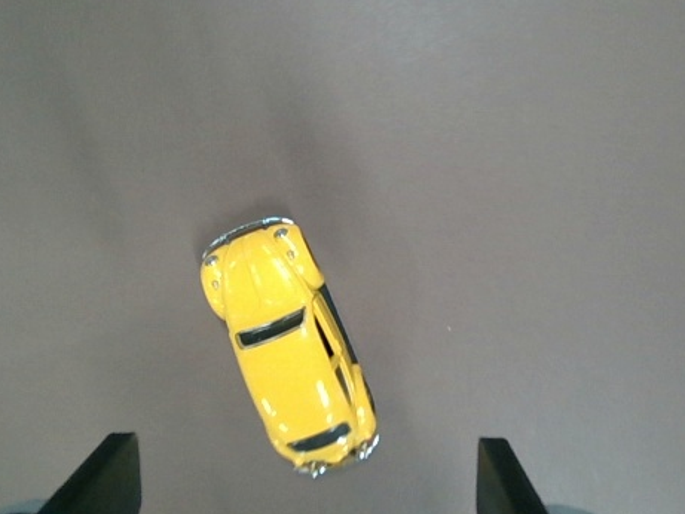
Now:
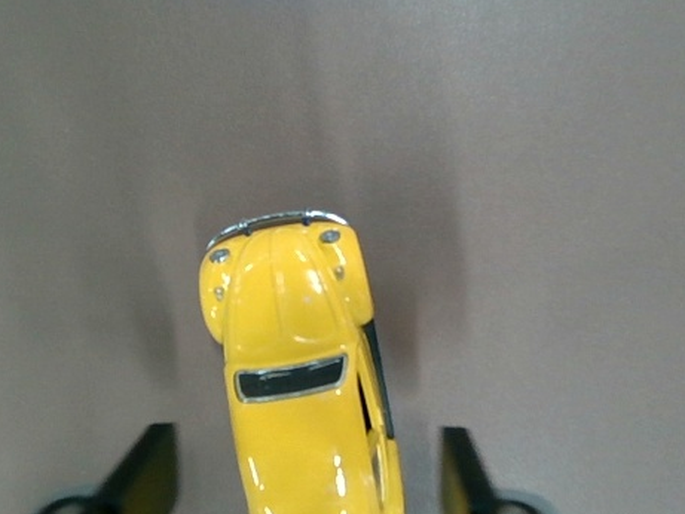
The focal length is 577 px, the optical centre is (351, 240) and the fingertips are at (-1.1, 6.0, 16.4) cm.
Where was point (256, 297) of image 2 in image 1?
[240, 283]
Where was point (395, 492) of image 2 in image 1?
[361, 396]
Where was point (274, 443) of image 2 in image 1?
[268, 371]
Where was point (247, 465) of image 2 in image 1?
[254, 389]
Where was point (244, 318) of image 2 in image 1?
[235, 298]
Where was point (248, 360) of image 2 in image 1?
[243, 324]
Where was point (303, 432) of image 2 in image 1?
[285, 361]
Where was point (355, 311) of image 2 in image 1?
[307, 278]
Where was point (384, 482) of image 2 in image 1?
[350, 389]
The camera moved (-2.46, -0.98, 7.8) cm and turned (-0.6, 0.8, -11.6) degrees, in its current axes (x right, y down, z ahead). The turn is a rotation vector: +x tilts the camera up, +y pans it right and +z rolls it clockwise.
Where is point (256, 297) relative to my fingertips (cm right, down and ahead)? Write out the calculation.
Same point in image 1: (240, 283)
Lens distortion: small
With the camera's turn undone = (240, 283) rotated by (0.6, -0.8, 11.6) degrees = (226, 253)
Disparity in y = 253 − 297 = -44 px
Pixels from centre = 253 − 240 = 13 px
Depth = (focal length × move down − pixels from centre × move ahead) / disparity = (577 × (-0.98) − 13 × 7.8) / (-44) = (-565.46 − 101.4) / (-44) = -666.86 / (-44) = 15.2 cm
Right of the camera = (x − centre x) × depth / focal length = (256 − 351) × 15.2 / 577 = -2.5 cm
Down from the camera = (y − centre y) × depth / focal length = (297 − 240) × 15.2 / 577 = 1.5 cm
Offset = (right, down, depth) − fingertips = (-2.5, 1.5, 15.2) − (-1.1, 6.0, 16.4) = (-1.4, -4.5, -1.2) cm
Is that point where the fingertips would close? no
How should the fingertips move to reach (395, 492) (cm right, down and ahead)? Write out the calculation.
Same point in image 1: (361, 396)
Lens distortion: small
With the camera's turn undone = (361, 396) rotated by (0.6, -0.8, 11.6) degrees = (322, 388)
Disparity in y = 388 − 492 = -104 px
Pixels from centre = 388 − 240 = 148 px
Depth = (focal length × move down − pixels from centre × move ahead) / disparity = (577 × (-0.98) − 148 × 7.8) / (-104) = (-565.46 − 1154.4) / (-104) = -1719.86 / (-104) = 16.5 cm
Right of the camera = (x − centre x) × depth / focal length = (395 − 351) × 16.5 / 577 = 1.3 cm
Down from the camera = (y − centre y) × depth / focal length = (492 − 240) × 16.5 / 577 = 7.2 cm
Offset = (right, down, depth) − fingertips = (1.3, 7.2, 16.5) − (-1.1, 6.0, 16.4) = (2.4, 1.2, 0.1) cm
Is that point where the fingertips would close? maybe
